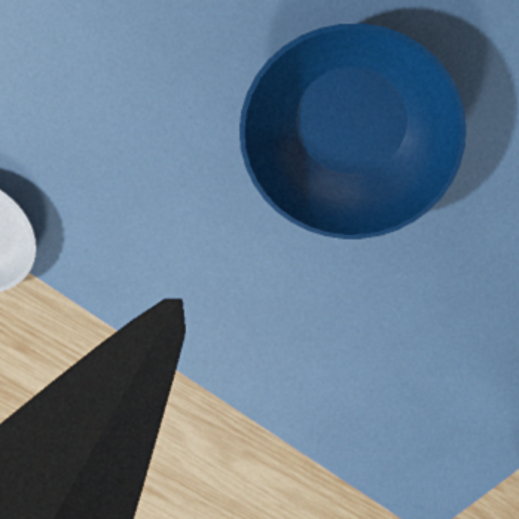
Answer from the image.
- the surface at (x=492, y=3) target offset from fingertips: Right: 8 centimetres, up: 6 centimetres, forward: 21 centimetres
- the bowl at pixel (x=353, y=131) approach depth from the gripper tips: 21 centimetres
